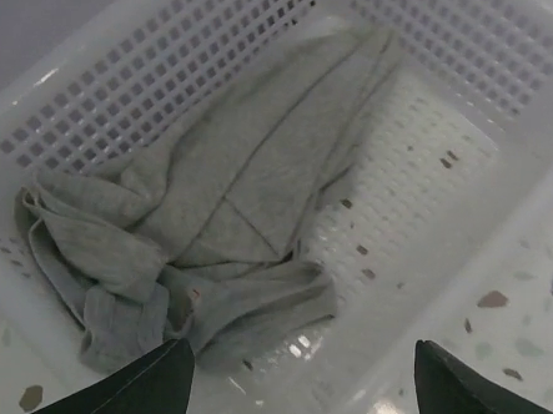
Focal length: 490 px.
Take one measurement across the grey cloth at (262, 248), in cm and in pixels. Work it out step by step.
True span ≈ 17.0 cm
Endpoints: (199, 117), (300, 326)
Apparent span = √((300 - 199)² + (326 - 117)²) = 232 px
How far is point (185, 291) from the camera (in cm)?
31.0
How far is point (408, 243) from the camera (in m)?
0.362
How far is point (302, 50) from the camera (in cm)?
39.2
